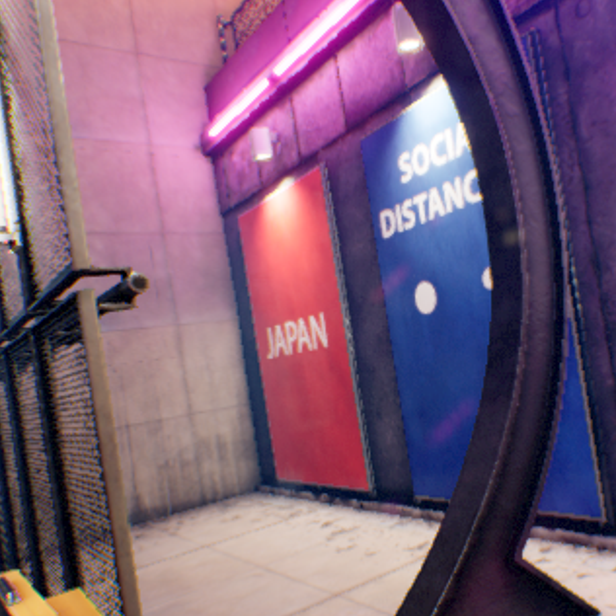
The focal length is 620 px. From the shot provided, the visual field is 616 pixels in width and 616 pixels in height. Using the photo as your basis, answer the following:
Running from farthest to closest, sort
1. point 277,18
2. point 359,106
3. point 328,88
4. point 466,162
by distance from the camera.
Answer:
point 277,18, point 328,88, point 359,106, point 466,162

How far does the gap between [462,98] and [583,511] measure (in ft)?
11.9

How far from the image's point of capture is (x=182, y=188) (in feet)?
36.8

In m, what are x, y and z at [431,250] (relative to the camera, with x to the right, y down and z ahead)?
(1.38, -0.61, 6.65)

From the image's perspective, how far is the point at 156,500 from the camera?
1017 cm

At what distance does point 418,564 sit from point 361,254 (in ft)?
12.9

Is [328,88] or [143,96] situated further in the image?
[143,96]

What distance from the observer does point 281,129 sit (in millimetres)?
9424

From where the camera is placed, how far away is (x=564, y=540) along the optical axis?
17.5 ft

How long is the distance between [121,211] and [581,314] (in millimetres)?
7752

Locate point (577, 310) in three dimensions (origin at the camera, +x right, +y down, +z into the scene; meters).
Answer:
(2.37, 0.03, 5.11)

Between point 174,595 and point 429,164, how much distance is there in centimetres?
502

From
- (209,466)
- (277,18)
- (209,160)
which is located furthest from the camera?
(209,160)

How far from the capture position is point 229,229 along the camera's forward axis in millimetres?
11327

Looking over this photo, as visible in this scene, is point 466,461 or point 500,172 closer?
point 466,461

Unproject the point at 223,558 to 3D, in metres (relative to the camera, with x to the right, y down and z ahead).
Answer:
(-0.89, 2.83, 7.14)

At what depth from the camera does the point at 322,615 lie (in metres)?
4.91

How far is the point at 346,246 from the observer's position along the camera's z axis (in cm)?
830

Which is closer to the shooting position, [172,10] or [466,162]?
[466,162]

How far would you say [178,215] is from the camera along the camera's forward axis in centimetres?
1112

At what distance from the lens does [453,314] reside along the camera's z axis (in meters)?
6.42

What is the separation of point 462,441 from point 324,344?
9.19 feet

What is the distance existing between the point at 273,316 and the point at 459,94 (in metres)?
6.08
